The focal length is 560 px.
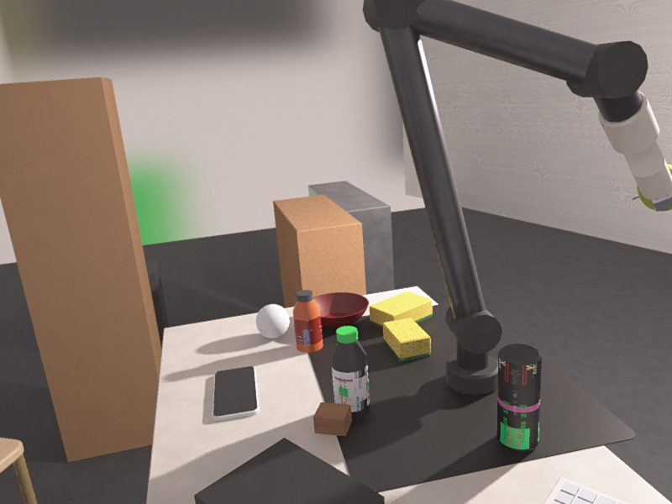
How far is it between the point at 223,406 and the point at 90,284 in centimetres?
131.5

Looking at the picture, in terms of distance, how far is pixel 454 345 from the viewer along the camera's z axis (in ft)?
3.35

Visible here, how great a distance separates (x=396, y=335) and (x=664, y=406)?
69.61 inches

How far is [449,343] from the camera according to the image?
1031 mm

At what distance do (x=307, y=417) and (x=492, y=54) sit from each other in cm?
57.0

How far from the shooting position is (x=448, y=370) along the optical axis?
87.8cm

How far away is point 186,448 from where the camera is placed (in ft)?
2.59

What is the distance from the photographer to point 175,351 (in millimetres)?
1084

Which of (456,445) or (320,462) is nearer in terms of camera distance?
(320,462)

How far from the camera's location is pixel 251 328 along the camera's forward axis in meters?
1.16

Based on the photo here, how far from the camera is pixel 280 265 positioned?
107.70 inches

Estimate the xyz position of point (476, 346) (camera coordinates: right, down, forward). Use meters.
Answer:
(0.212, 0.142, 0.837)

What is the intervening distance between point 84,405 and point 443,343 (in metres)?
1.61

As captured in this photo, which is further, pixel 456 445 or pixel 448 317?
pixel 448 317

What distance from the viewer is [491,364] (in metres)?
0.88

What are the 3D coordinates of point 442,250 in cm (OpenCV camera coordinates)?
(15.5, -0.2, 80.8)

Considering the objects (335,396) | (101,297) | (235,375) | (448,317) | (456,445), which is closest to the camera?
(456,445)

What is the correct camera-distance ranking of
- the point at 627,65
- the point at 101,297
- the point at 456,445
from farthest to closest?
the point at 101,297
the point at 456,445
the point at 627,65

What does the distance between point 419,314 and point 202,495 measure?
592mm

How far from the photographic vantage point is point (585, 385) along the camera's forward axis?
238.8cm

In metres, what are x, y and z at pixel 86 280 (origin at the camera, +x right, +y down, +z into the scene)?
(-0.884, 0.100, 1.970)

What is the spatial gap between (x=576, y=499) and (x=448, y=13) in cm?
58.7
